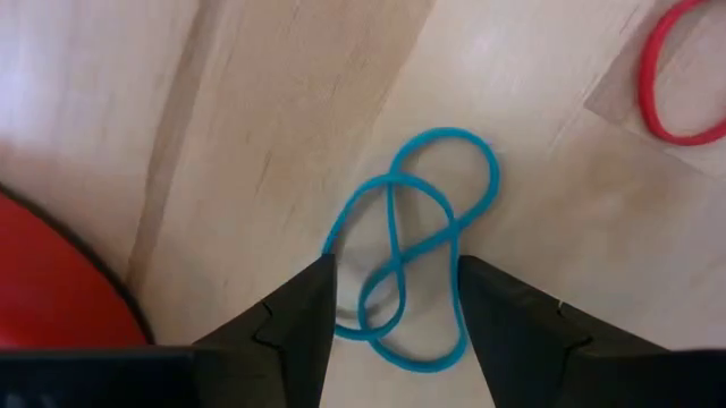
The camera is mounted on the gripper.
Depth of pixel 520,338 from the viewer?
(A) 4 cm
(B) 2 cm
(C) 7 cm
(D) 15 cm
C
Camera-wise, pixel 432,348 or pixel 110,75, which is closer?
(A) pixel 110,75
(B) pixel 432,348
A
Find out if pixel 354,229 is farther than 20 cm from the camera
(A) No
(B) Yes
A
Q: distance between pixel 432,348 and pixel 251,67?
(A) 19 cm
(B) 10 cm
B
